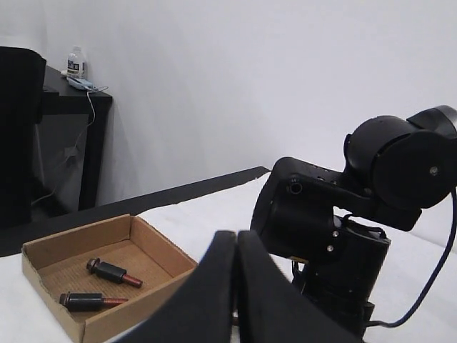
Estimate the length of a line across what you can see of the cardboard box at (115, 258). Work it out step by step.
Real size: about 16.9 cm
Edges: (48, 307), (156, 230)
Apparent size = sqrt((156 - 48)^2 + (307 - 230)^2) = 133 px
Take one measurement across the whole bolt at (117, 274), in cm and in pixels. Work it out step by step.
Real size: about 7.6 cm
Edges: (87, 262), (141, 285)
Apparent size = sqrt((141 - 87)^2 + (285 - 262)^2) = 59 px
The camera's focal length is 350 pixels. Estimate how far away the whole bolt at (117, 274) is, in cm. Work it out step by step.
Distance = focal length * real size / apparent size = 350 * 7.6 / 59 = 45.1 cm
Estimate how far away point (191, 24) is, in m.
1.083
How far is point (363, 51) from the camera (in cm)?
76.7
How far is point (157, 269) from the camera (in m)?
0.495
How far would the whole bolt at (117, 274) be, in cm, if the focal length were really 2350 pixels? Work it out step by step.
Distance = focal length * real size / apparent size = 2350 * 7.6 / 59 = 302.7 cm
